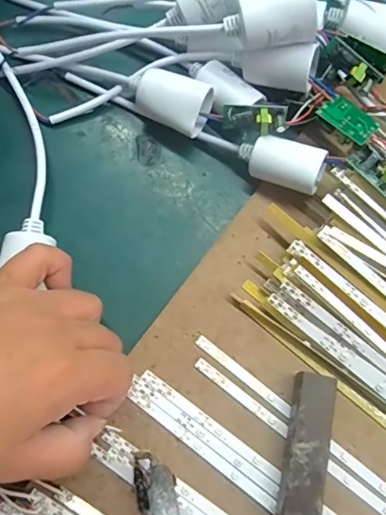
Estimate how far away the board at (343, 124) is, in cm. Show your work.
Endpoints: (324, 103), (371, 136)
Real size: about 3.5 cm
Size in the image = sqrt((371 - 324)^2 + (136 - 103)^2) = 57 px
Focal length: about 460 px
Depth = focal length * real size / size in the image = 460 * 3.5 / 57 = 28.2 cm
